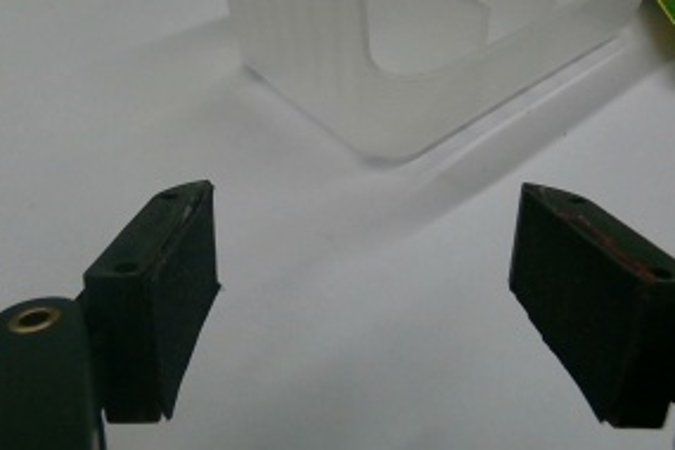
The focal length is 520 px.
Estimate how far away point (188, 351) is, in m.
0.085
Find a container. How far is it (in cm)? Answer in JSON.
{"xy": [413, 5], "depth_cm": 24.3}
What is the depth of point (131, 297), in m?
0.069
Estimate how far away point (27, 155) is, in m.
0.245
